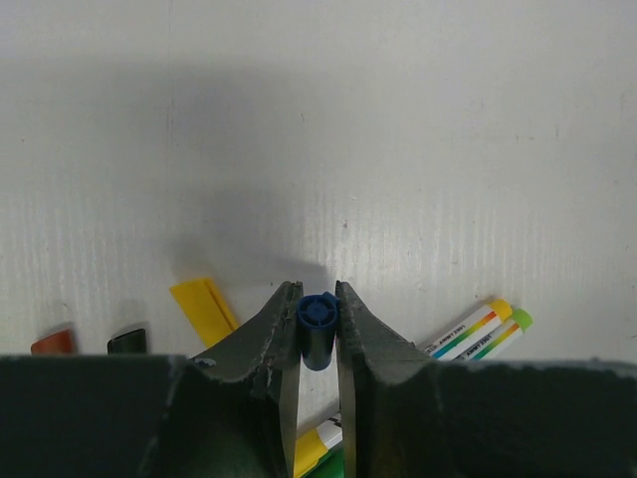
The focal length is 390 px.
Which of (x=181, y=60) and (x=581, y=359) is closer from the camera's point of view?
(x=181, y=60)

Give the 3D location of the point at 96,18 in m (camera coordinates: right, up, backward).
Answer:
(-0.079, 0.080, -0.137)

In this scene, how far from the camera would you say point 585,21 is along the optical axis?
17.4 cm

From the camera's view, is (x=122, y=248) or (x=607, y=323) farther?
(x=607, y=323)

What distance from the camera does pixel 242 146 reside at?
151mm

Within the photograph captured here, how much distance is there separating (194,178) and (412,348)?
0.105 metres

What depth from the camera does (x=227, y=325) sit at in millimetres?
151

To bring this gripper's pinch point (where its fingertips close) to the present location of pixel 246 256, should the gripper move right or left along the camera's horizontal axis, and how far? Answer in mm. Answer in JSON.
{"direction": "left", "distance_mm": 29}

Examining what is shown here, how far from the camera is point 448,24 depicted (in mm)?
162

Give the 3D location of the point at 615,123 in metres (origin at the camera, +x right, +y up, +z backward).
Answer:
(0.140, 0.056, -0.182)

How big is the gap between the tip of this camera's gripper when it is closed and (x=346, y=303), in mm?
36

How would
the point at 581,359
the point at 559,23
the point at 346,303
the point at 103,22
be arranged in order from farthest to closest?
1. the point at 581,359
2. the point at 559,23
3. the point at 103,22
4. the point at 346,303

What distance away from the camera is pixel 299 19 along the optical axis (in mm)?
150

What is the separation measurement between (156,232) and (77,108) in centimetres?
5.2

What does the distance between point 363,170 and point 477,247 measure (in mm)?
63

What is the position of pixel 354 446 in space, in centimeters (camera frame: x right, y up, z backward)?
(0.6, -3.5, -6.7)

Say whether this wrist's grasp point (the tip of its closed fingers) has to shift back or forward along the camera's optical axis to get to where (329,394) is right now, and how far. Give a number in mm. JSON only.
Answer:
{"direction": "forward", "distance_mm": 19}

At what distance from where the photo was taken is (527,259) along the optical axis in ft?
0.590

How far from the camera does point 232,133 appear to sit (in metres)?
0.150

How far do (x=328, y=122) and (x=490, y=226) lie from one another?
85 mm

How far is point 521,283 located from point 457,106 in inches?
3.39

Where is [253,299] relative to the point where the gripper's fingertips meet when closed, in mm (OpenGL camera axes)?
(-27, -5, -9)

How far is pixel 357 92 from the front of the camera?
15.7 centimetres

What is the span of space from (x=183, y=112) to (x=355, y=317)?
10.1cm

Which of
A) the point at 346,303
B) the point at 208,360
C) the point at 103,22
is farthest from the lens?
the point at 103,22

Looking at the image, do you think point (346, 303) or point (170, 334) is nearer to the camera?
point (346, 303)

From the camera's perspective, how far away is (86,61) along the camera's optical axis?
0.453ft
